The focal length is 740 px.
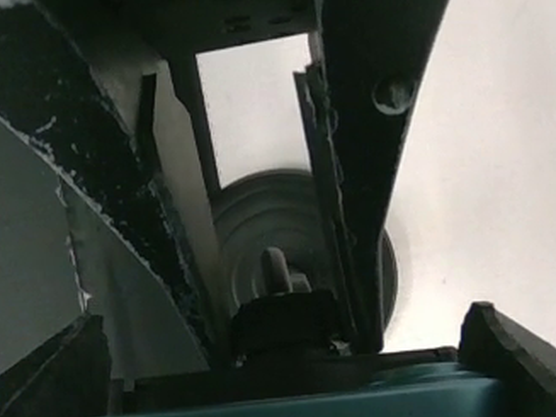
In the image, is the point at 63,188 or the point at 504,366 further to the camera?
the point at 63,188

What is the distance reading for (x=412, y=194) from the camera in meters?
0.384

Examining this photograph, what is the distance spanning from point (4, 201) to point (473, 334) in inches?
12.13

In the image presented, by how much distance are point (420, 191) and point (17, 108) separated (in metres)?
0.289

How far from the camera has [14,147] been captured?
15.16 inches

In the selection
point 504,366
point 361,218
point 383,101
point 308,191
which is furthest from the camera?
point 308,191

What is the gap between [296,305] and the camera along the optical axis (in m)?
0.184

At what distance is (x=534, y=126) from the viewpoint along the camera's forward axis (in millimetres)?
385

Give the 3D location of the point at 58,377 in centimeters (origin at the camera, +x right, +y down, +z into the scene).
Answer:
(-3.4, 2.6, 11.4)

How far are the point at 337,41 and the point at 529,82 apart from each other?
0.295 m

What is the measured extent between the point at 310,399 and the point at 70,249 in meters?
0.288

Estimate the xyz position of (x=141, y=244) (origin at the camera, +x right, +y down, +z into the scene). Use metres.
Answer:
(-0.028, 0.008, 0.154)

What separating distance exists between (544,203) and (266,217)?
14.7 cm

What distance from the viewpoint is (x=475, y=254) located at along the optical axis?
382 millimetres

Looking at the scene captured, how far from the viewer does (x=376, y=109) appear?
0.449 feet

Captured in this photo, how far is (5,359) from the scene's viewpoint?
0.382m

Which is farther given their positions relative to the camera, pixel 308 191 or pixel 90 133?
pixel 308 191

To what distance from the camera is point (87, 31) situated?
0.117 m

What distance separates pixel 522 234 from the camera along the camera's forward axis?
38.3 cm

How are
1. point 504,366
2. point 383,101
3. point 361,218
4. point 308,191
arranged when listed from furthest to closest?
point 308,191, point 361,218, point 383,101, point 504,366

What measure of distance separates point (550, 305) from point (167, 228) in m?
0.287

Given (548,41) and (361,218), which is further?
(548,41)

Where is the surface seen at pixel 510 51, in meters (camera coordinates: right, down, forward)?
(0.123, -0.082, 0.386)
